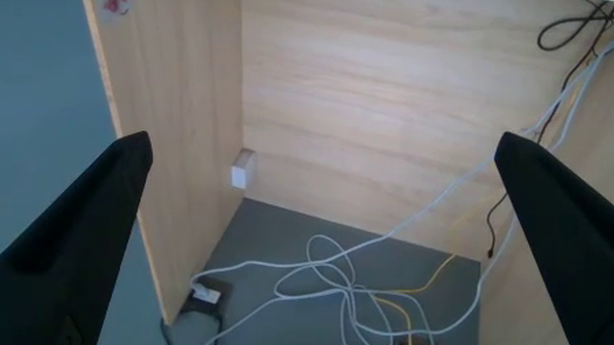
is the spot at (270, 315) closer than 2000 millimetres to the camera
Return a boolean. True
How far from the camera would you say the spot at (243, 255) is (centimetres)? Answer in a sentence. The spot at (243, 255) sits 125.9 centimetres from the camera.
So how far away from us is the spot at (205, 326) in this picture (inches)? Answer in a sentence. The spot at (205, 326) has a depth from the camera of 44.1 inches.
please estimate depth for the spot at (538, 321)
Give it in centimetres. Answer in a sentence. The distance between the lens and the spot at (538, 321) is 86.5 centimetres.
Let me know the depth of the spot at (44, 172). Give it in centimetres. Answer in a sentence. Relative to the camera, the spot at (44, 172) sits at a depth of 136.7 centimetres.
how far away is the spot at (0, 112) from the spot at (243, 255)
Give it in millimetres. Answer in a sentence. The distance separating the spot at (243, 255) and the spot at (0, 112) is roughly 1010 millimetres.
